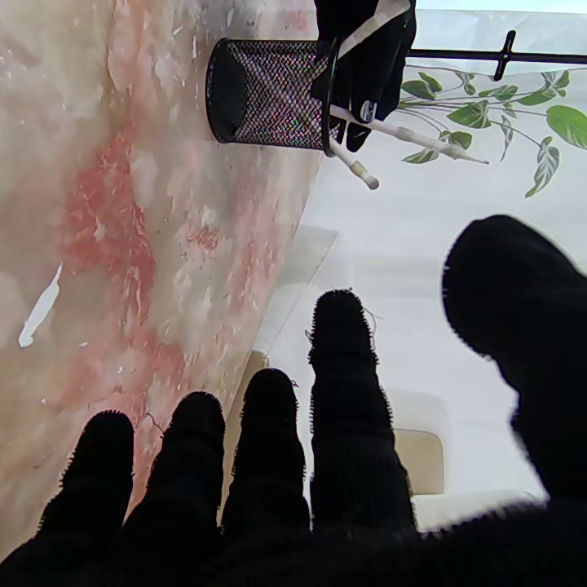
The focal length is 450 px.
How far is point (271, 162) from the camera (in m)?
0.534
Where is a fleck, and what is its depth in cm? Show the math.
Position in the image: (40, 314)
Edge pixels: (20, 347), (61, 272)
Apparent size = √((61 - 20)² + (347 - 272)²) = 85 px
Real size ≈ 4.3 cm
Distance = focal length × real size / apparent size = 450 × 4.3 / 85 = 22.8 cm
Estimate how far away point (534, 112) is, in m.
0.861
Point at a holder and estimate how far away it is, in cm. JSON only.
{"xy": [262, 95], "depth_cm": 35.0}
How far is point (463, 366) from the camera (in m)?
0.589
